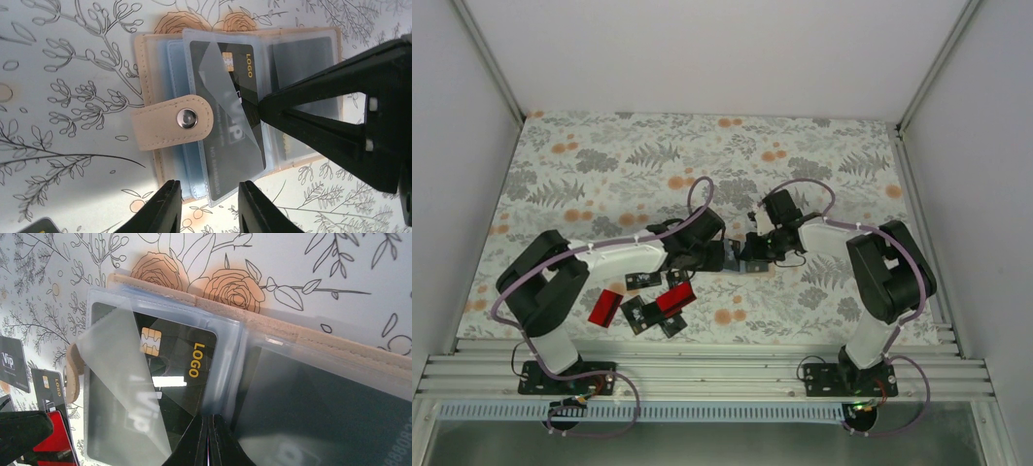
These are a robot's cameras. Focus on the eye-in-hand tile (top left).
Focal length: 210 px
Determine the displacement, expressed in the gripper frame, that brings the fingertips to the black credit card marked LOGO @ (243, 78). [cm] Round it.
2 right, 4 up, 6 forward
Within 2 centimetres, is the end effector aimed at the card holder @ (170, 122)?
No.
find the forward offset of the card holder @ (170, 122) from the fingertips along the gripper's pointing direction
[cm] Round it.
2
